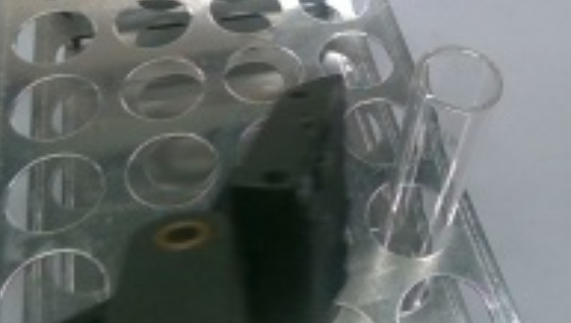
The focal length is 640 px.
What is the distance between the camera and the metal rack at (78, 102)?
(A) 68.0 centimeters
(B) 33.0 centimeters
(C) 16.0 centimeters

(C) 16.0 centimeters

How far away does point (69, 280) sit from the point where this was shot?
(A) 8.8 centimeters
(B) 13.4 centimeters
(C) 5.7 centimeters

(B) 13.4 centimeters

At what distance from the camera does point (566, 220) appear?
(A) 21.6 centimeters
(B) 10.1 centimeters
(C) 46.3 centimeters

(A) 21.6 centimeters

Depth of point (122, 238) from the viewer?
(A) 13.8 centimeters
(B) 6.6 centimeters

(A) 13.8 centimeters

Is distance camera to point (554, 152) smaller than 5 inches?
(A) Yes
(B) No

(B) No

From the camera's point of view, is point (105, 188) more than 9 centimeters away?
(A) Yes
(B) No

(A) Yes

